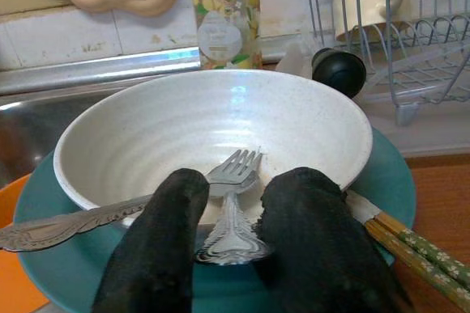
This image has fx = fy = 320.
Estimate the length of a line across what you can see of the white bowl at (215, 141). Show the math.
True span ~ 15.7 cm
Endpoints: (63, 133), (370, 151)
Apparent span = sqrt((370 - 63)**2 + (151 - 133)**2) = 308 px
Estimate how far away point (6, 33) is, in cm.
54.0
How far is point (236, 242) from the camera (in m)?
0.088
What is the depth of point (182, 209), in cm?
7.8
